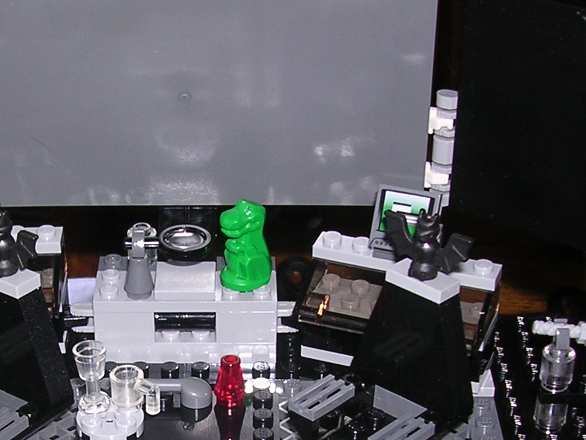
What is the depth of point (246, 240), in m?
0.383
